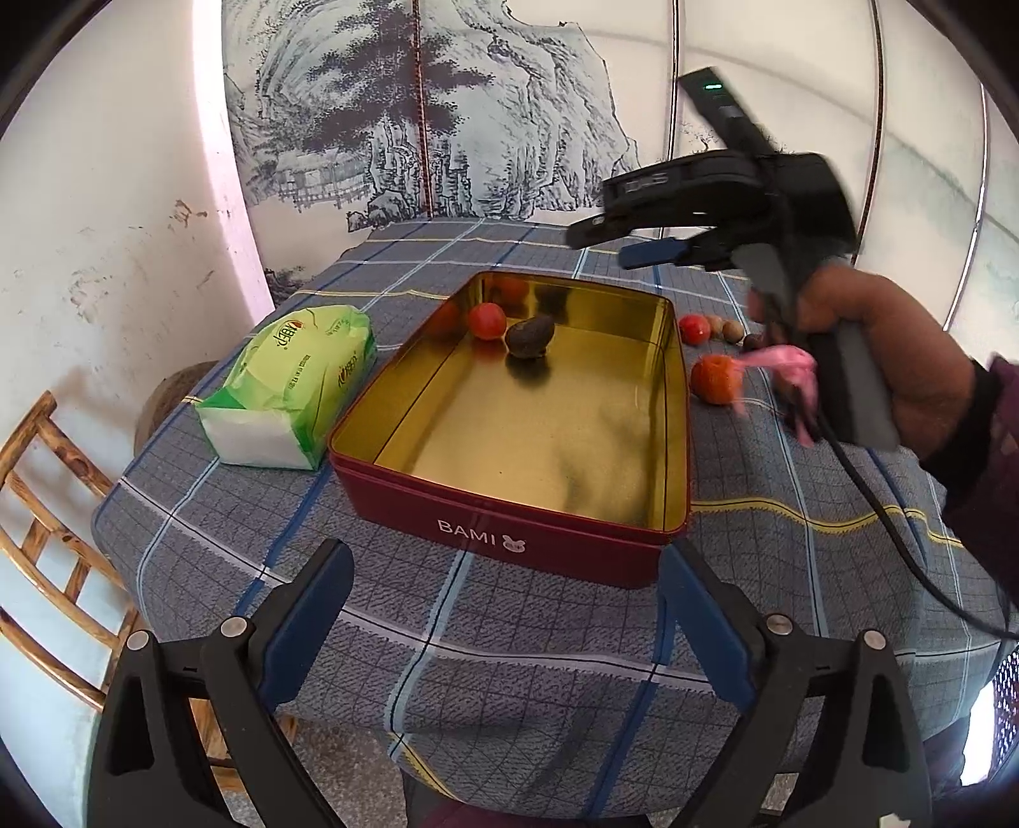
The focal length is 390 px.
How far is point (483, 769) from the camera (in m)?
0.121
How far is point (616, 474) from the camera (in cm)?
23.3
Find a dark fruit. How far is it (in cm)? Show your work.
Location: (528, 337)
Edge pixels: (507, 347), (554, 329)
Apparent size = √((554 - 507)² + (347 - 329)²) = 50 px
True size ≈ 4.0 cm
Depth = focal length · true size / apparent size = 390 · 4.0 / 50 = 31.2 cm
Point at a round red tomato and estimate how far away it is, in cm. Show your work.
Location: (486, 320)
Edge pixels: (467, 321), (506, 321)
Apparent size = 506 - 467 = 39 px
True size ≈ 3.3 cm
Depth = focal length · true size / apparent size = 390 · 3.3 / 39 = 33.0 cm
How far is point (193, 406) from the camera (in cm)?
28.9
